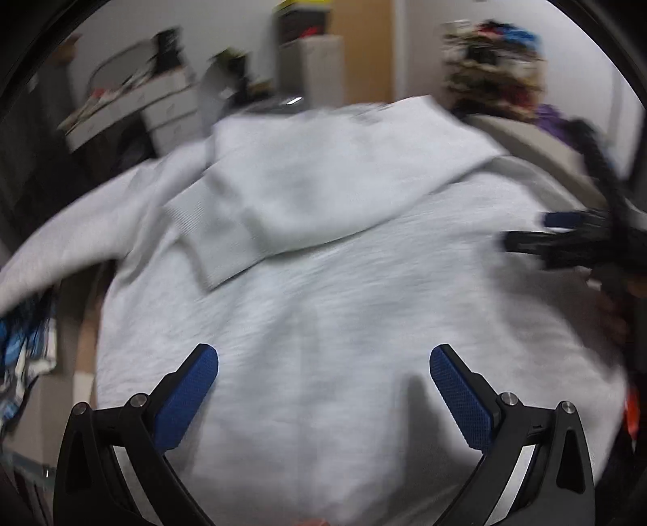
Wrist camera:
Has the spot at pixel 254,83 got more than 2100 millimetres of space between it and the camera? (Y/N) N
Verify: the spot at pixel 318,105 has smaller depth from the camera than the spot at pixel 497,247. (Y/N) N
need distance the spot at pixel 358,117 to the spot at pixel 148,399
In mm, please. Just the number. 396
